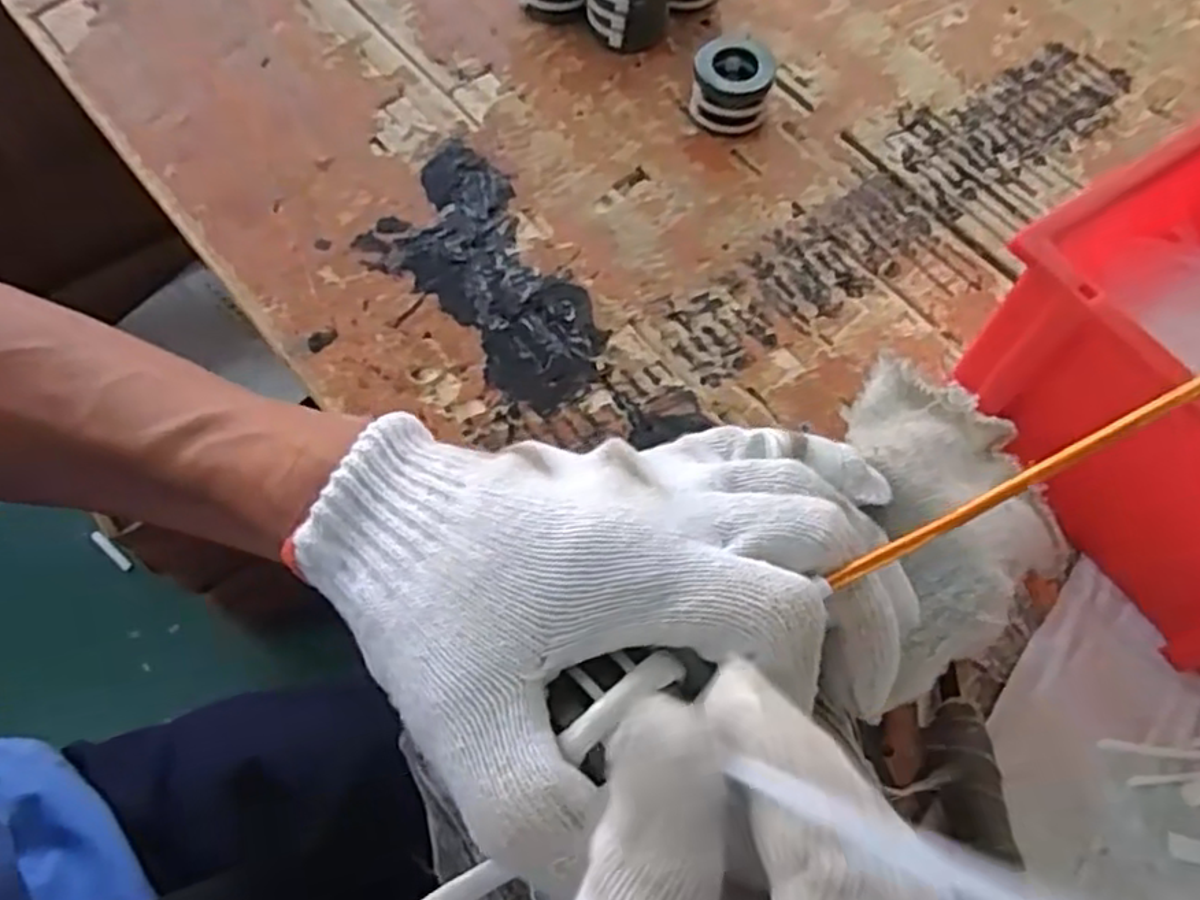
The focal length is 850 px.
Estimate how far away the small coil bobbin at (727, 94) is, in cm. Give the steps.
Opposite edges: (732, 38), (732, 138)
True span ≈ 5.8 cm
Span in the image = 138 - 38 = 100 px
Depth = focal length * true span / span in the image = 850 * 5.8 / 100 = 49.3 cm
